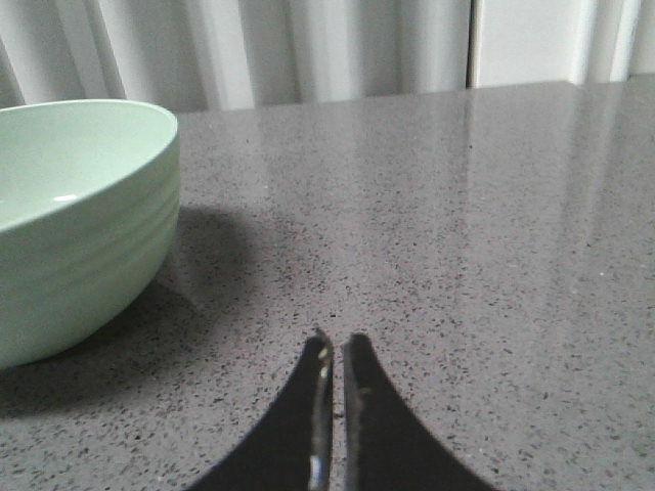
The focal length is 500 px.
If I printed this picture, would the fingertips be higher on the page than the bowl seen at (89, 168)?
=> no
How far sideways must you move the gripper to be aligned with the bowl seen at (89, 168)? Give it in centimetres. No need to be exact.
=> left 16
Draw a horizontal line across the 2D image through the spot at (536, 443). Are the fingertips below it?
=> no
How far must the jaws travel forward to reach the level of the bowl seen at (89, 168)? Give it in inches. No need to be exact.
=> 9
